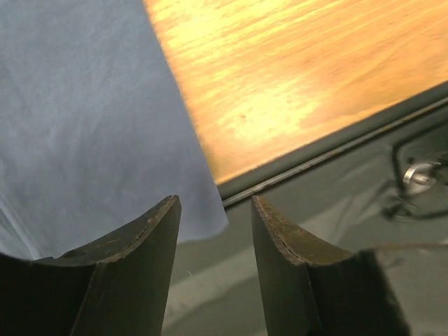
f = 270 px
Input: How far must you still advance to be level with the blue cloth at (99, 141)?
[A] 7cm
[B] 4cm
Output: B
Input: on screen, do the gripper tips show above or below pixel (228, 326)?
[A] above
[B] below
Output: A
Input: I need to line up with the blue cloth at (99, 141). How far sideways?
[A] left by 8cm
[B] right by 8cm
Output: A
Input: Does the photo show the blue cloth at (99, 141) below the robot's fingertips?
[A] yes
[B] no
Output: B
